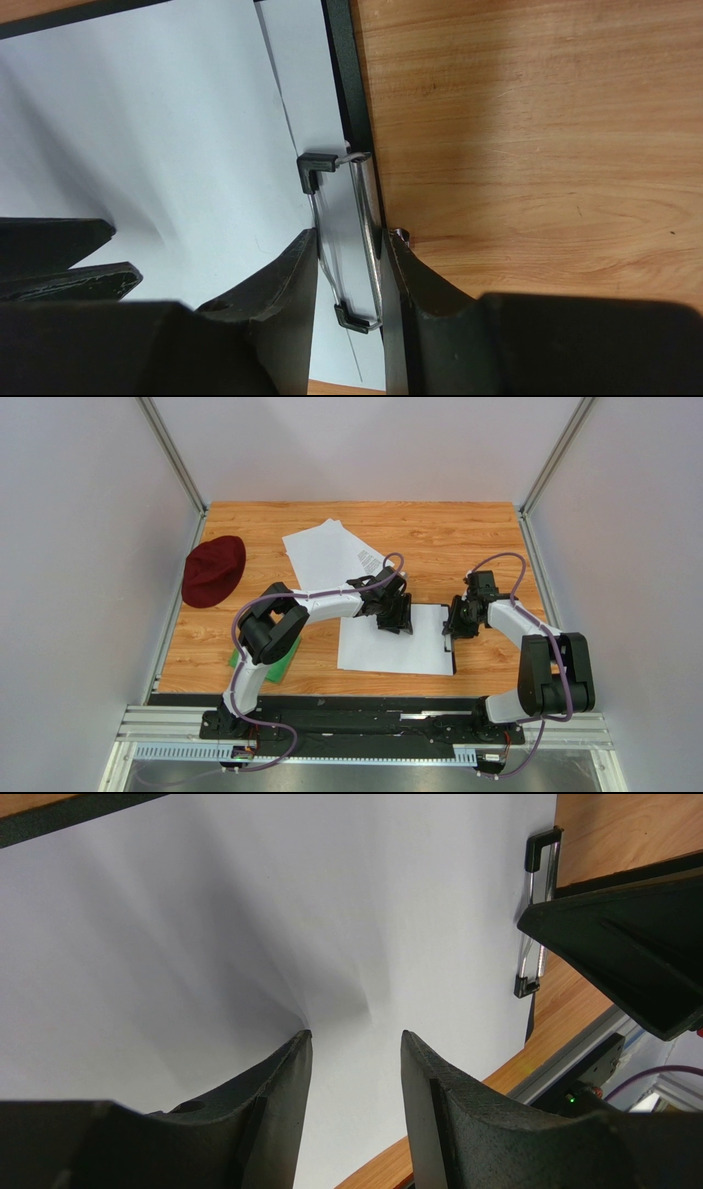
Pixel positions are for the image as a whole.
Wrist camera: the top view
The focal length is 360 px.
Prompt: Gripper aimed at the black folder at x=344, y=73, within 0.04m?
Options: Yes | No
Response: No

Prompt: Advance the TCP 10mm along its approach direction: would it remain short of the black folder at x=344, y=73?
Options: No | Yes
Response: Yes

